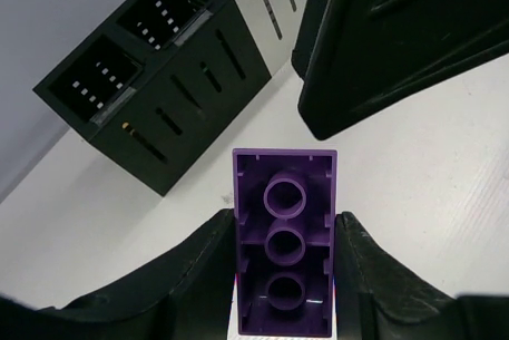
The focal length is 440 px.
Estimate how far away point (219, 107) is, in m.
0.474
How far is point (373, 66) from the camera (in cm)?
11.3
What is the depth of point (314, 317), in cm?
14.5
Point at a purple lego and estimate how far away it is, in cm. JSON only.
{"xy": [284, 187], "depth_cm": 14.1}
